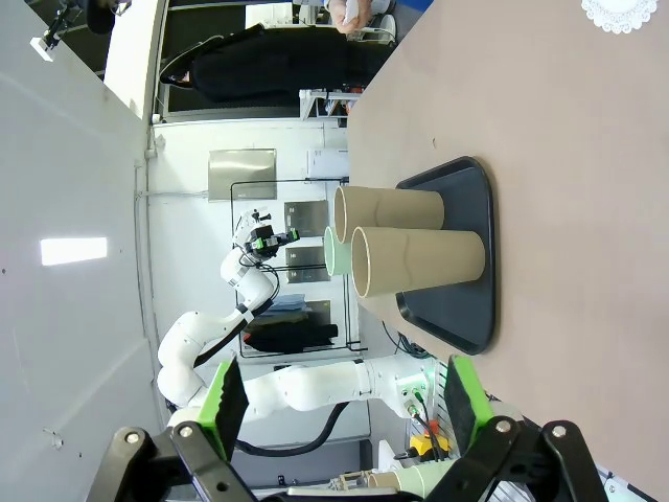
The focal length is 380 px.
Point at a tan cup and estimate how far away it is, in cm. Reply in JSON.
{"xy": [361, 206], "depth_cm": 52.1}
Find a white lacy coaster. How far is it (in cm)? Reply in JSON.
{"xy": [619, 16], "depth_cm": 19.9}
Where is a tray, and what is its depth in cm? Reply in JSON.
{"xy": [456, 313], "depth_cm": 53.7}
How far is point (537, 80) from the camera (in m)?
0.322
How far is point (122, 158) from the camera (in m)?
3.200
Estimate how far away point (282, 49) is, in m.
2.017
